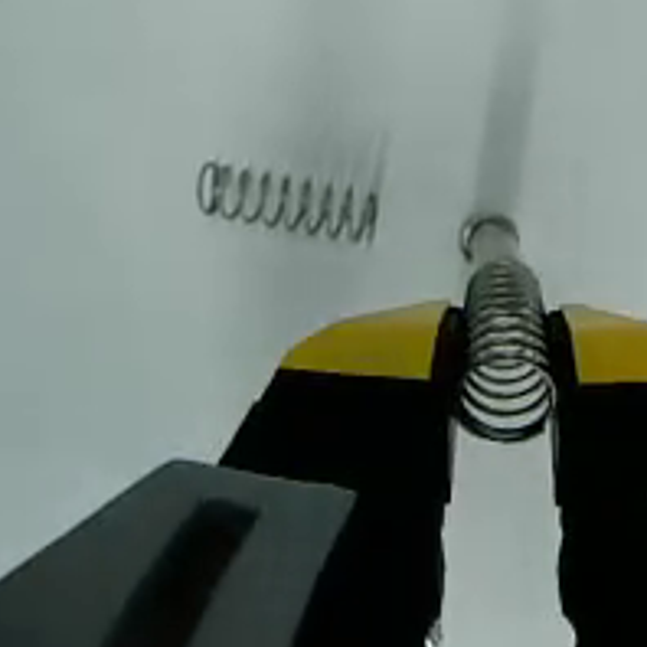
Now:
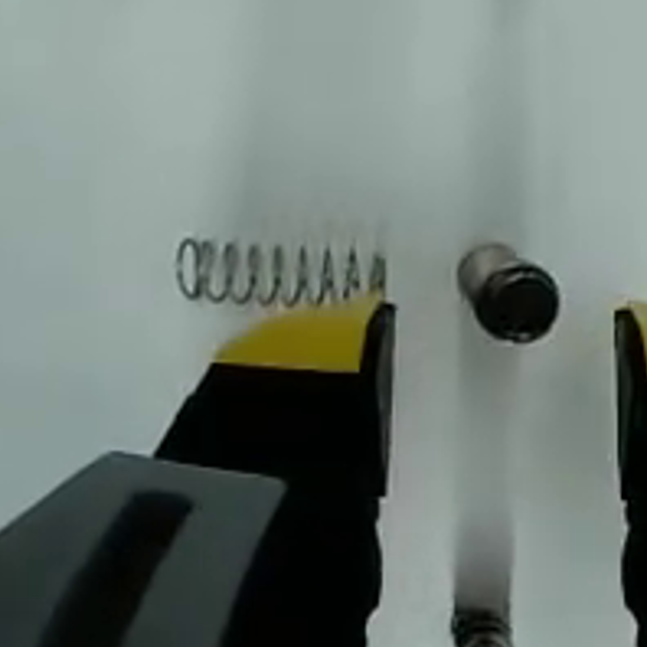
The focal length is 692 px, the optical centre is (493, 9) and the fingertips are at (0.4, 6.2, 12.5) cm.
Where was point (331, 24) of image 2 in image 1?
out of view
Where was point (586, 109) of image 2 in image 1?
[582, 94]
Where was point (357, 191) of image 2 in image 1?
[365, 136]
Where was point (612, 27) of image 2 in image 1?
[613, 20]
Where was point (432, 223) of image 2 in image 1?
[432, 177]
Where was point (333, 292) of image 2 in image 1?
[329, 221]
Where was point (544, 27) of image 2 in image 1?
[553, 12]
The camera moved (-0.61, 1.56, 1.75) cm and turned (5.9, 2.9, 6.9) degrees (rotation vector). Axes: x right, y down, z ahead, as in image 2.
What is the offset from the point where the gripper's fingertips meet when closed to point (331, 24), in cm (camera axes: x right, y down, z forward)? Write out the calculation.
Match in image 1: out of view, so can't triangulate
Depth by eye ~ 18.2 cm
Right of the camera = (x - centre x) * depth / focal length = (331 - 493) * 18.2 / 692 = -4.3 cm
Down from the camera = (y - centre y) * depth / focal length = (24 - 9) * 18.2 / 692 = 0.4 cm
Offset = (right, down, depth) - fingertips = (-4.3, 0.4, 18.2) - (0.4, 6.2, 12.5) = (-4.7, -5.8, 5.7) cm
Is that point where the fingertips would close? no
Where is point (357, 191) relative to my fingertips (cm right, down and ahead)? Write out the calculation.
Match in image 1: (365, 136)
Lens distortion: small
Without the rotation = (365, 136) rotated by (-5.9, -2.9, -6.9) degrees = (346, 230)
Shift in y = 230 - 191 = 39 px
Pixels from centre = 230 - 9 = 221 px
Depth = (focal length * move down - pixels from centre * move ahead) / shift = (692 * 1.56 - 221 * 1.75) / 39 = (1079.52 - 386.75) / 39 = 692.77 / 39 = 17.8 cm
Right of the camera ~ -3.6 cm
Down from the camera ~ 4.8 cm
Offset = (right, down, depth) - fingertips = (-3.6, 4.8, 17.8) - (0.4, 6.2, 12.5) = (-4.0, -1.4, 5.3) cm
Is that point where the fingertips would close? no
